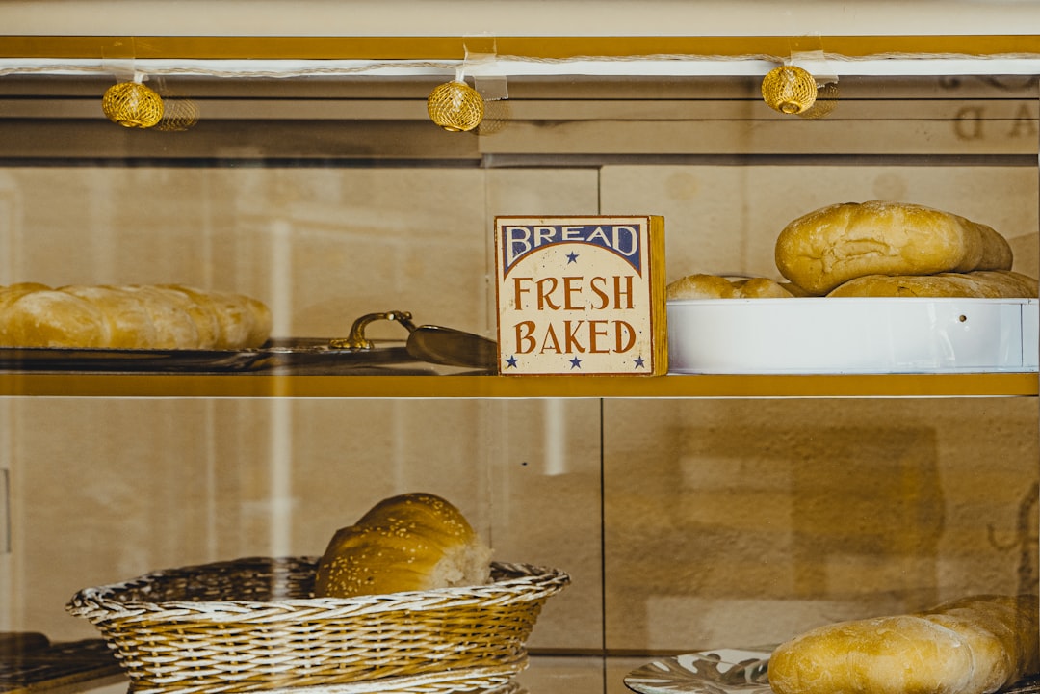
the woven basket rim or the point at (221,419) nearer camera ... The woven basket rim.
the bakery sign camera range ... 1.48 m.
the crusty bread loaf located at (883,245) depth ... 1.51 m.
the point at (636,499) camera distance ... 1.81 m.
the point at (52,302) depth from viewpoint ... 1.54 m.
